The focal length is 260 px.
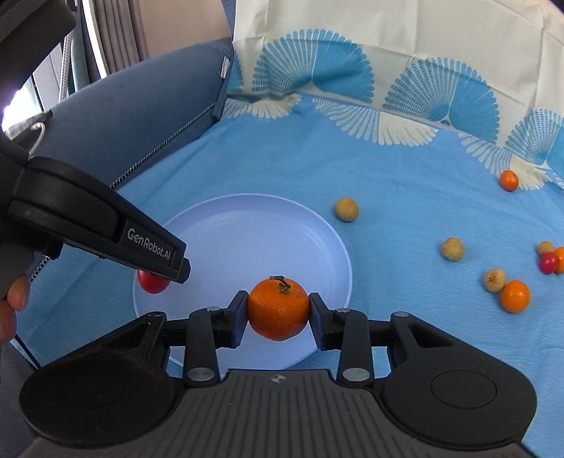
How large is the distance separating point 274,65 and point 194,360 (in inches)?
21.85

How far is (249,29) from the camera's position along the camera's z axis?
0.43m

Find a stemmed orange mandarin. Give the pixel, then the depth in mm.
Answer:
(278, 309), 118 mm

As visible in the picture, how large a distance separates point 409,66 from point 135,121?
496 millimetres

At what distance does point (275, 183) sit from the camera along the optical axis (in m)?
0.34

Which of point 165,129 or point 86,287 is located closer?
point 86,287

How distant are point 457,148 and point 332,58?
297mm

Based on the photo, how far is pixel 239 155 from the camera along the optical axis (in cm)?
38.5

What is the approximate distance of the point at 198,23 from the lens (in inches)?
24.15

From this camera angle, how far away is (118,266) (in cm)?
24.7

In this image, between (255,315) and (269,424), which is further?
(255,315)

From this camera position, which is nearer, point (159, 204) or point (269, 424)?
point (269, 424)

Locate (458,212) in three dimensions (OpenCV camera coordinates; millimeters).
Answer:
(240, -32, 295)

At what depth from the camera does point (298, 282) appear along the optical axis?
0.23 metres

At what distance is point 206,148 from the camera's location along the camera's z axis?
1.293 ft

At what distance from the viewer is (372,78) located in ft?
1.42

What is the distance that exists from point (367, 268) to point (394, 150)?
246mm

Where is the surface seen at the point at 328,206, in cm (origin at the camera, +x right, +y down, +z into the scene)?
(5.8, -3.5, 31.0)
